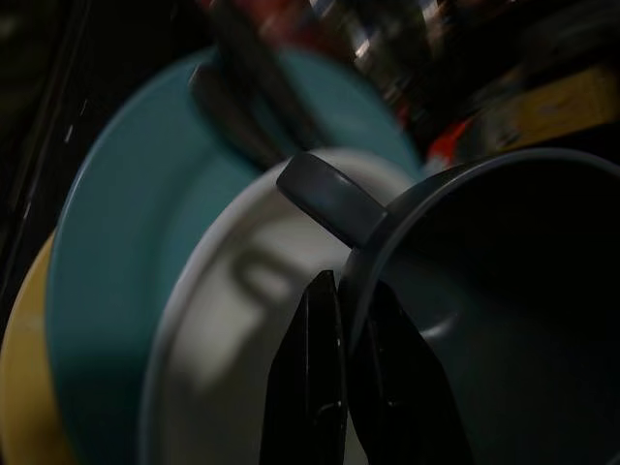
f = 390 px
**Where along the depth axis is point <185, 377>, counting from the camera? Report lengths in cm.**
about 13.5cm

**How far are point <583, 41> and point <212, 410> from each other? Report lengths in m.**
about 0.492m

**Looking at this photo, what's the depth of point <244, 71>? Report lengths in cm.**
about 16.0cm

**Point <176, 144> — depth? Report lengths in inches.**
about 5.8in

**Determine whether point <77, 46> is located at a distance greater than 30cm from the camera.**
no

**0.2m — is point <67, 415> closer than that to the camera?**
yes

